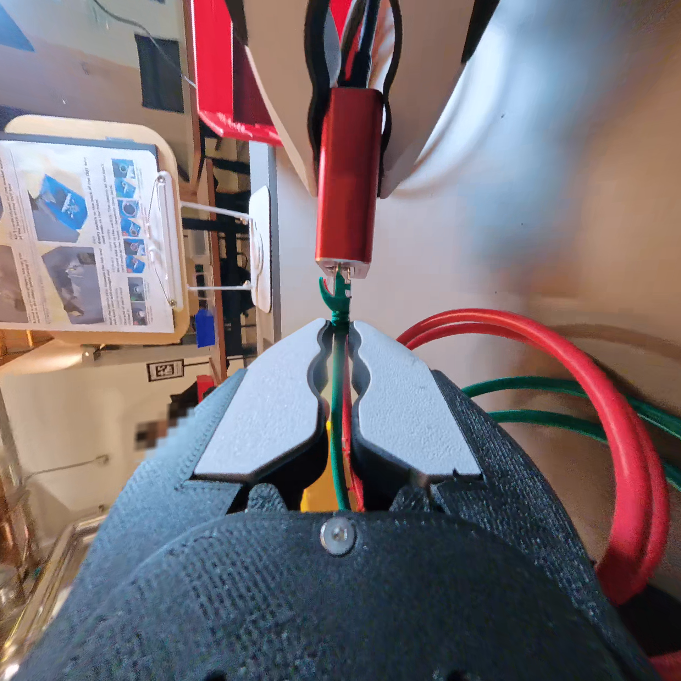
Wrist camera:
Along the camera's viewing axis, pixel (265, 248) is 21.0 in out.
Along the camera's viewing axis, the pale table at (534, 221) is 5.2 in out.
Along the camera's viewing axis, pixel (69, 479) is 155.8 in out.
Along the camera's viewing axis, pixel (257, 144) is 21.2 in out.
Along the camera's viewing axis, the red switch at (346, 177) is 4.3 in out.
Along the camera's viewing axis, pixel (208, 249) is 67.8 in out.
